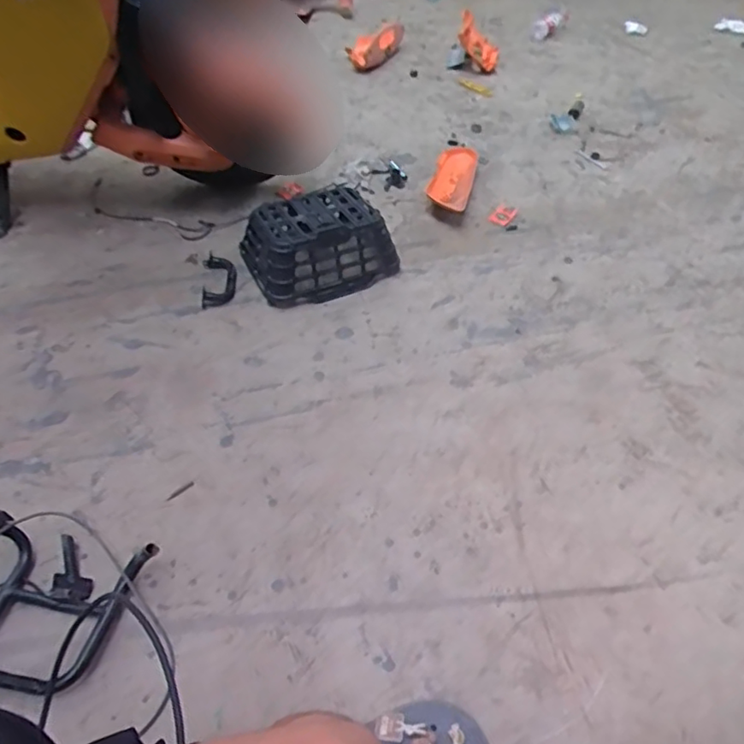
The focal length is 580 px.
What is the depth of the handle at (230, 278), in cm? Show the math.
Endpoints: (210, 252), (207, 308)
Actual span ≈ 12.1 cm
Span in the image = √((210 − 207)² + (308 − 252)²) = 56 px
Distance = focal length × actual span ÷ span in the image = 580 × 12.1 ÷ 56 = 125.3 cm
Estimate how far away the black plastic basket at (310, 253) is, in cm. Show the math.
Endpoints: (247, 267), (386, 224)
Actual span ≈ 31.9 cm
Span in the image = √((386 − 247)² + (267 − 224)²) = 145 px
Distance = focal length × actual span ÷ span in the image = 580 × 31.9 ÷ 145 = 127.6 cm
